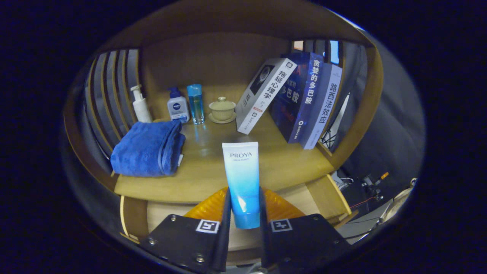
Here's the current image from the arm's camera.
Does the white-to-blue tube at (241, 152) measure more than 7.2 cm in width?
No
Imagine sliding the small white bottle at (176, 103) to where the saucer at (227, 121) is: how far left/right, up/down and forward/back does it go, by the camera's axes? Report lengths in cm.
Right by 15 cm, down by 6 cm, forward by 5 cm
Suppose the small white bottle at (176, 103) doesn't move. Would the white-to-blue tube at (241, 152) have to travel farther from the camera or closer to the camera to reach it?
Farther
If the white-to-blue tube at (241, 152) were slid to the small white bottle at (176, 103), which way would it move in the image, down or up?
Up
